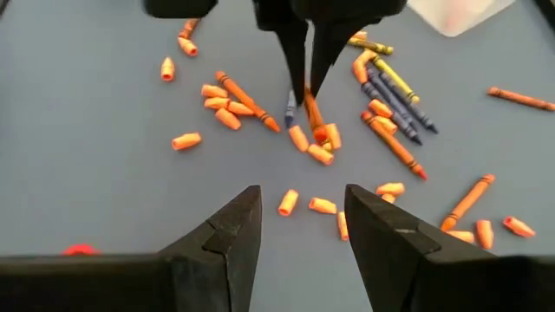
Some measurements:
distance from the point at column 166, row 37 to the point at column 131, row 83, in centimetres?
around 7.1 centimetres
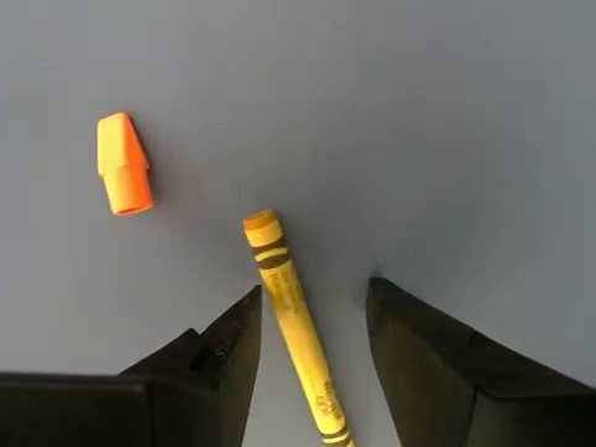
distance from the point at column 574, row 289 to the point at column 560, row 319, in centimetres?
around 0.8 centimetres
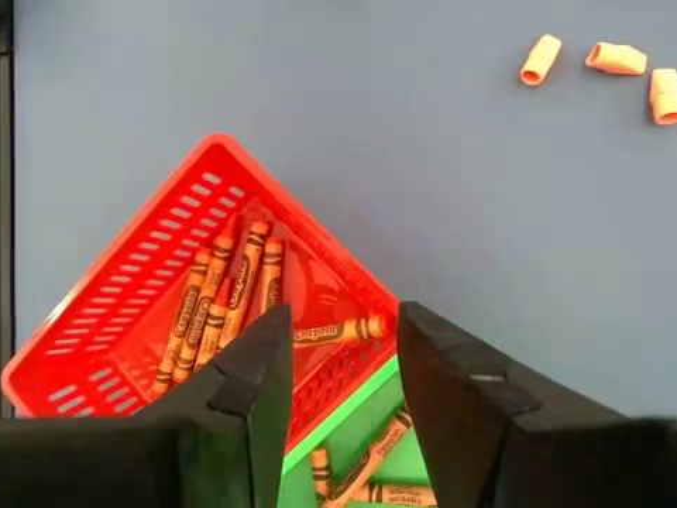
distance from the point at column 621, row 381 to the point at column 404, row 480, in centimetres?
around 10.7 centimetres
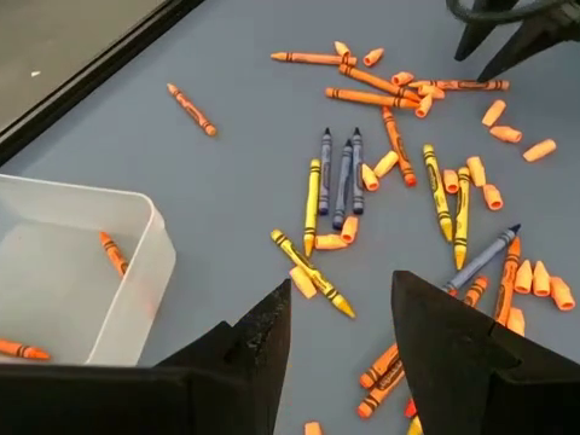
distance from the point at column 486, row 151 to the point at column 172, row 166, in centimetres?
around 28.6 centimetres
